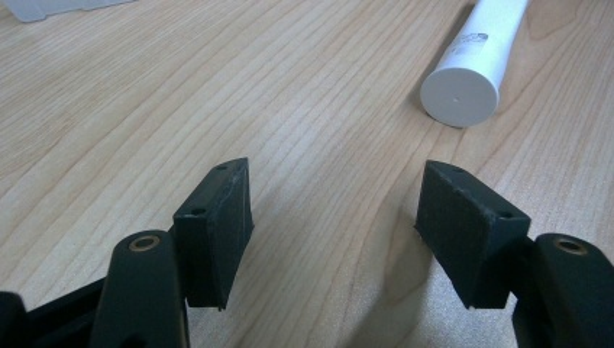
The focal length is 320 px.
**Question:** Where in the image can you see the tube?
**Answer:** x=474, y=65

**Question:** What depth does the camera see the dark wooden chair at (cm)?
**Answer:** not in frame

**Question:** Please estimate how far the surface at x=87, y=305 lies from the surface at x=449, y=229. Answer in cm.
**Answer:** roughly 8.1 cm

